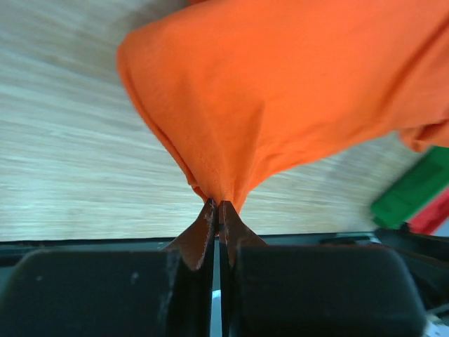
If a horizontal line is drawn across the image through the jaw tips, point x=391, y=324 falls below it.
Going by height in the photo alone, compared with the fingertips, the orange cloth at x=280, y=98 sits higher.
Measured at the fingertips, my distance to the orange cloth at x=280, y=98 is 135mm.
